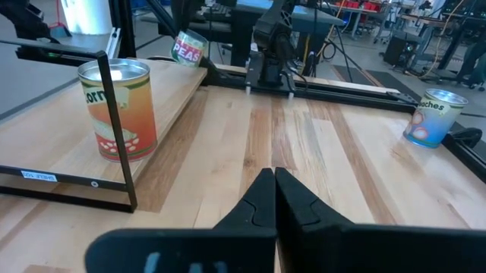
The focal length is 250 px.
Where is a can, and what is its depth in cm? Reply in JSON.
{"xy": [441, 105], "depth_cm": 44.1}
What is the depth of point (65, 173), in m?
0.258
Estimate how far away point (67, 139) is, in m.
0.303
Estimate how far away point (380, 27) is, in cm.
428.5
